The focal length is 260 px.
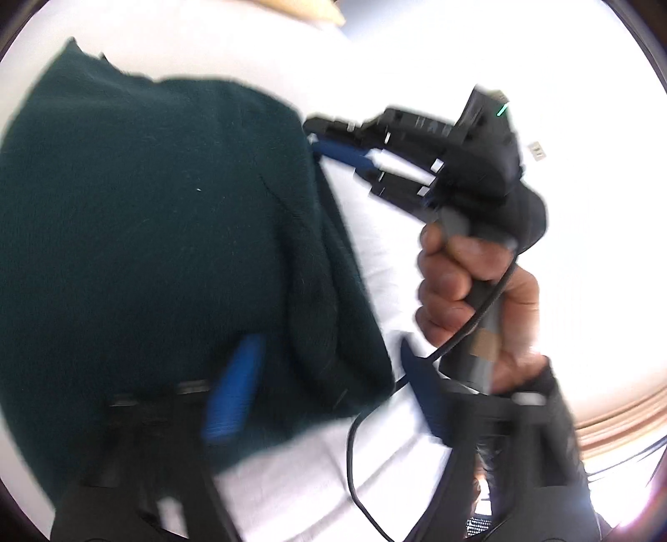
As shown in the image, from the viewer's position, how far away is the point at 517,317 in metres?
0.110

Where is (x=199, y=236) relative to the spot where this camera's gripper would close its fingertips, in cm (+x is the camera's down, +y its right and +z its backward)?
(-5.1, -6.2, 1.6)

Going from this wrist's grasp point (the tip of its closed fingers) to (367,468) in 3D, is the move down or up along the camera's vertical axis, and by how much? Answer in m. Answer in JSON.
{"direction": "down", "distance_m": 0.122}

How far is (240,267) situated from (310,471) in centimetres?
13.8

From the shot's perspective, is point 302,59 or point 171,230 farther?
point 302,59

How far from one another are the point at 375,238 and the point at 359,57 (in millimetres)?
604

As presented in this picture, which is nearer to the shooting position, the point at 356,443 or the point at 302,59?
the point at 356,443

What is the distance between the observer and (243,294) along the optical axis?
0.124 meters

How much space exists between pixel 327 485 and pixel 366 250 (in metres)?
0.203

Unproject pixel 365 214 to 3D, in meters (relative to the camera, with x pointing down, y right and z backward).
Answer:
(-0.058, 0.041, -0.262)

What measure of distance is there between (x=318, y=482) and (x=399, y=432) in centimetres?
9.2

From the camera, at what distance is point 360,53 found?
1.780 feet

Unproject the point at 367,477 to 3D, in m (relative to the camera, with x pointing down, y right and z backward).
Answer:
(0.164, 0.032, -0.153)

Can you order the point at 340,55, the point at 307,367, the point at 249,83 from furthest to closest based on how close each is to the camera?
the point at 340,55 > the point at 249,83 > the point at 307,367

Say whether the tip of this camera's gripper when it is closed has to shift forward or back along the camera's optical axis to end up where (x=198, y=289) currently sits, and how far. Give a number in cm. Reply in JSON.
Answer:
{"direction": "back", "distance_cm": 2.3}

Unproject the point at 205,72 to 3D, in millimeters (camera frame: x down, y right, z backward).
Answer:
(-189, -116, -172)

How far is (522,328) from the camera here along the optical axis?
107 millimetres

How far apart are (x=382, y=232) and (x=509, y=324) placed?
0.176 metres

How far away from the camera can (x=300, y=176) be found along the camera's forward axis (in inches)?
6.49

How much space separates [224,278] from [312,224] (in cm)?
6.7

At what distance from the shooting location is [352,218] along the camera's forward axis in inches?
9.64

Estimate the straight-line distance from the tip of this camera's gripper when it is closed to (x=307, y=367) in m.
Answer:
0.023

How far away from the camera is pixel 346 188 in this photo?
0.254 m

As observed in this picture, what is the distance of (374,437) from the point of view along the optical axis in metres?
0.171

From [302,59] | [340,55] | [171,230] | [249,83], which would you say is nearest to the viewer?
[171,230]

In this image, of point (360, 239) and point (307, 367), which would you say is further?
point (360, 239)

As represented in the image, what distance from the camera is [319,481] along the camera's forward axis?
131mm
